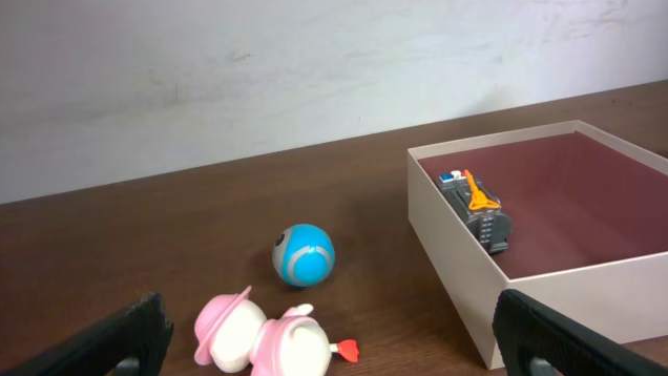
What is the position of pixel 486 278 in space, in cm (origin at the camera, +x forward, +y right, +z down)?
(22.5, 10.2, 6.0)

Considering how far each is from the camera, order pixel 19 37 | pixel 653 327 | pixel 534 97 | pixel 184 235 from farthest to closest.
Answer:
pixel 534 97 → pixel 19 37 → pixel 184 235 → pixel 653 327

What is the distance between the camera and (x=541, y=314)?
7.6 cm

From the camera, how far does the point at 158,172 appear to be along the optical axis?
0.62 metres

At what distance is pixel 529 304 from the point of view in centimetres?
8.1

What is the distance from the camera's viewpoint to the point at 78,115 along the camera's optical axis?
21.55 inches

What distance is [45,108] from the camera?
53.5cm

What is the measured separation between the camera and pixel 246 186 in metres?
0.53

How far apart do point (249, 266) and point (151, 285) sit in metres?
0.11

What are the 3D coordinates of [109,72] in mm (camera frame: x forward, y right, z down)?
(525, -347, -178)

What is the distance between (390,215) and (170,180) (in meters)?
0.39

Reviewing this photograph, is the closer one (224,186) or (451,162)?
(451,162)

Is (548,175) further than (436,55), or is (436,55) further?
(436,55)

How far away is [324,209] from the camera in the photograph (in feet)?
1.48

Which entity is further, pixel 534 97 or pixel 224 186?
pixel 534 97

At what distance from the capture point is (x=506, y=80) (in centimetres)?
63.6

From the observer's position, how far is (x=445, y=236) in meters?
0.29

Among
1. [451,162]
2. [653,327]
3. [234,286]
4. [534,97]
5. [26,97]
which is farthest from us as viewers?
[534,97]

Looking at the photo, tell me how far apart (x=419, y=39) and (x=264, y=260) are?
1.459ft

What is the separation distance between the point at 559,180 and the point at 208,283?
41.0cm

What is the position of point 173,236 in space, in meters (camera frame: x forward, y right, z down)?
(0.440, -0.207, 0.063)

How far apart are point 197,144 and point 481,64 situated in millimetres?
528

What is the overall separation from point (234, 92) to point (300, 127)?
0.13m
